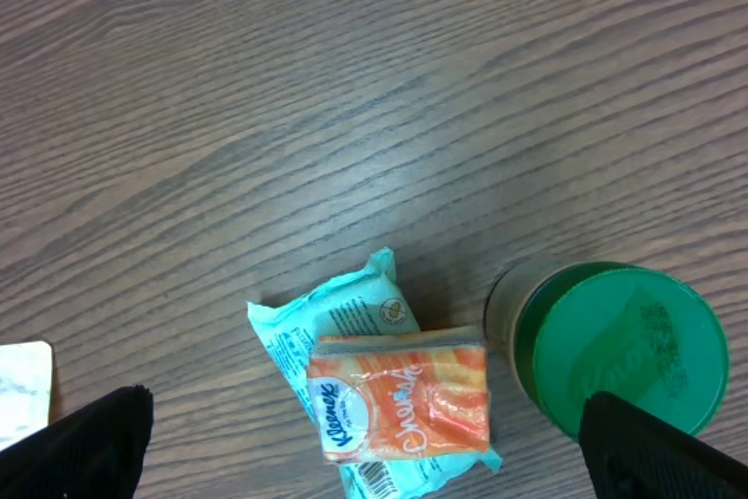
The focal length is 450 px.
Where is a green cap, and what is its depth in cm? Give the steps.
Location: (629, 340)
Edges: (533, 356), (726, 347)
Apparent span = √((726 - 533)² + (356 - 347)²) = 193 px
True span ≈ 6.5 cm
Depth = focal length · true span / apparent span = 450 · 6.5 / 193 = 15.2 cm
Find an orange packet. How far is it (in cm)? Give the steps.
Location: (395, 386)
Edges: (312, 402), (486, 389)
Apparent span = √((486 - 312)² + (402 - 389)²) = 174 px
True span ≈ 7.3 cm
Depth = focal length · true span / apparent span = 450 · 7.3 / 174 = 18.9 cm
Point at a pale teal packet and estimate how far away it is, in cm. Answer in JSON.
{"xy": [355, 305], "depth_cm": 20.8}
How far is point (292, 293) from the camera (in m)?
0.242
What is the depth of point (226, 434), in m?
0.246
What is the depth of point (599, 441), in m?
0.088
